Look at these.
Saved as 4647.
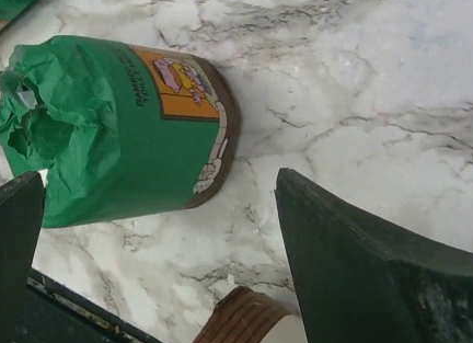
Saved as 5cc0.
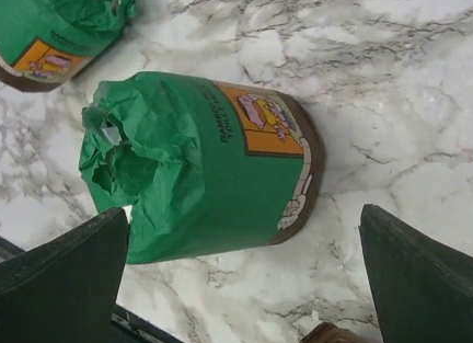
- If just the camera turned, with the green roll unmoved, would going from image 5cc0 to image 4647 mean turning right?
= yes
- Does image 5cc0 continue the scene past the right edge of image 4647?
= no
